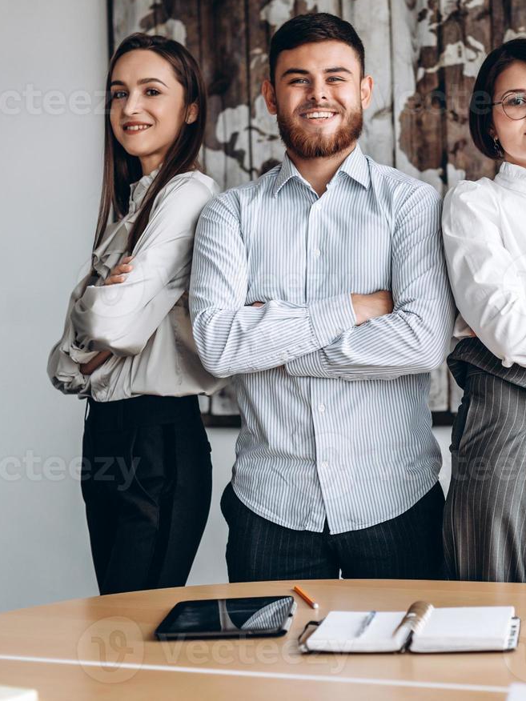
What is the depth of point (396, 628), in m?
1.232
